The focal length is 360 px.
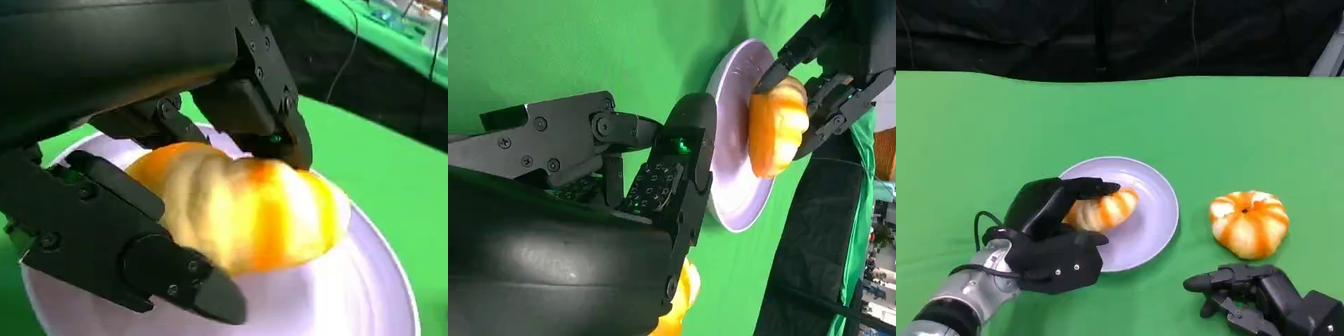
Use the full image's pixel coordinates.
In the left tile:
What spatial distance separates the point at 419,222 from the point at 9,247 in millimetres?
300

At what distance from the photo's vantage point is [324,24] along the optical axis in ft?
2.350

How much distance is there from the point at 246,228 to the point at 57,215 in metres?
0.065

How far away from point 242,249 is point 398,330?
107mm

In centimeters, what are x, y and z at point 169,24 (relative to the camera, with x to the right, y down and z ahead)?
(-1.1, -2.8, 7.1)

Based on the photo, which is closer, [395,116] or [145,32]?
[145,32]

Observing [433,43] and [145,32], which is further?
[433,43]

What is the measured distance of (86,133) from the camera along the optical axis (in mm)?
244

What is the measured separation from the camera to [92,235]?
0.086 meters

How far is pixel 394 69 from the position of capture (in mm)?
742

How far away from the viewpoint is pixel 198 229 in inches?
4.86

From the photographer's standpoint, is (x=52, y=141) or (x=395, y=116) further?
(x=395, y=116)

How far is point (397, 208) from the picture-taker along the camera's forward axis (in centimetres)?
30.9

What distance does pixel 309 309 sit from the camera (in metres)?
0.182

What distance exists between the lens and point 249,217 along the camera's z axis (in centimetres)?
12.7

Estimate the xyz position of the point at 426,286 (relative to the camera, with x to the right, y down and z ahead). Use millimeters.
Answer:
(138, 81, 236)

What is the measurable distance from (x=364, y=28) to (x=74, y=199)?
0.764 meters
